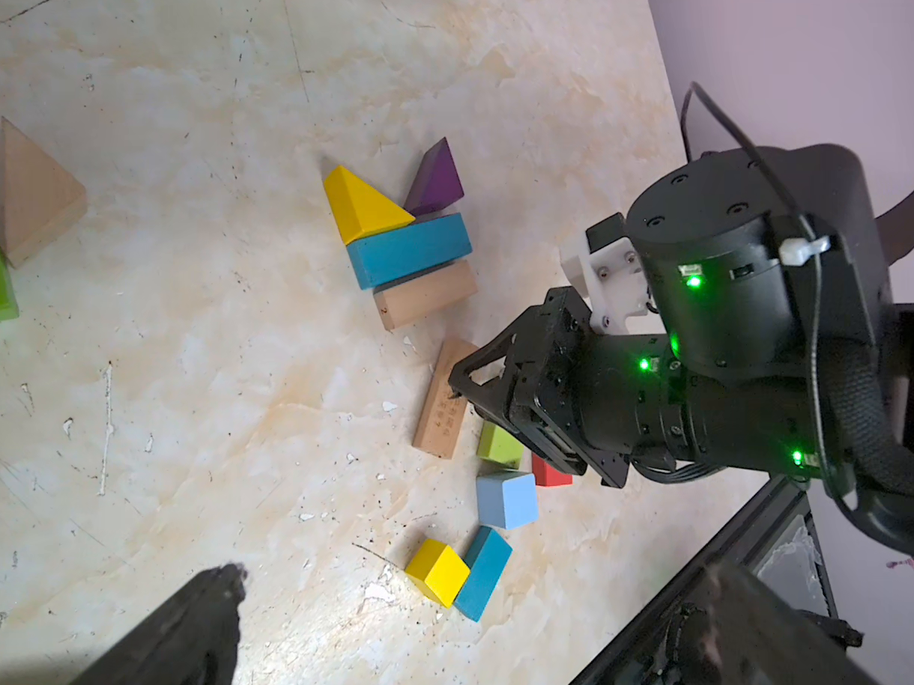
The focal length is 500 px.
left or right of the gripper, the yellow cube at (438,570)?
left
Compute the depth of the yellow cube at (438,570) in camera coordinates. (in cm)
30.6
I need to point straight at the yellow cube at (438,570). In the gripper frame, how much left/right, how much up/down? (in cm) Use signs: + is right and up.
-1.6, -18.1
